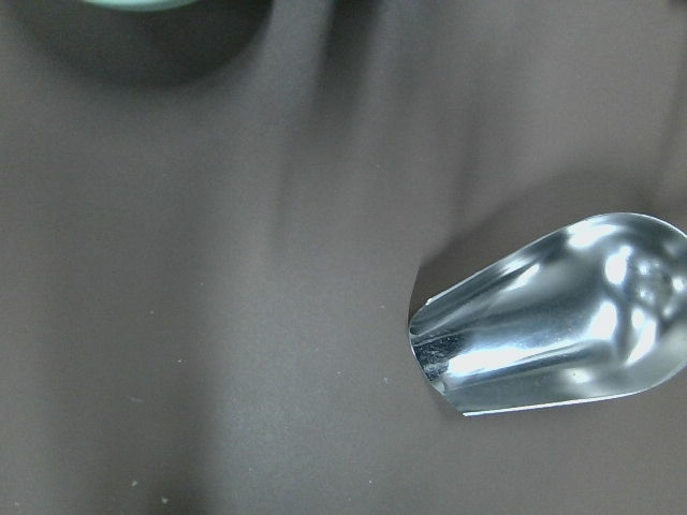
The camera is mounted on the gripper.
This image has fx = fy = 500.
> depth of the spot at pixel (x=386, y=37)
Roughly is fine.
0.25 metres
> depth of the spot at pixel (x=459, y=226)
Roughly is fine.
0.27 metres
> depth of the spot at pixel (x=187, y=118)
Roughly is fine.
0.25 metres
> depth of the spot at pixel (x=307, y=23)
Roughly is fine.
0.25 metres
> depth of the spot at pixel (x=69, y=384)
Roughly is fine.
0.26 metres
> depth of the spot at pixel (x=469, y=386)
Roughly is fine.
0.27 metres
